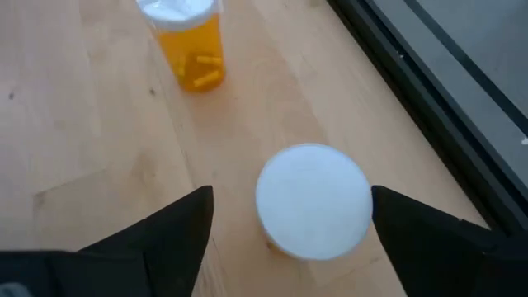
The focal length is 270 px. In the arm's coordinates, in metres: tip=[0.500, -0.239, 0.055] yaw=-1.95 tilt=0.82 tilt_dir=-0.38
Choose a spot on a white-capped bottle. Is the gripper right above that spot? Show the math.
White-capped bottle: pixel (313, 200)
Spot straight below the gripper: (290, 195)
Error right in the picture ≈ 0.007 m
Error up in the picture ≈ -0.005 m
Picture right, in the arm's axes = (cos(yaw), sin(yaw)) = (cos(-1.95), sin(-1.95)) = (-0.370, -0.929)
Picture up, in the arm's axes = (-sin(yaw), cos(yaw)) = (0.929, -0.370)
Move = error right × picture right + error up × picture up = 0.007 × (-0.370, -0.929) + (-0.005) × (0.929, -0.370) = (-0.007, -0.005) m
Target = tip + move = (0.500, -0.239) + (-0.007, -0.005) = (0.493, -0.244) m
Distance to move = √((-0.007)² + (-0.005)²) = 0.009 m
Lined up (within 0.02 m)? 0.009 < 0.02, so yes
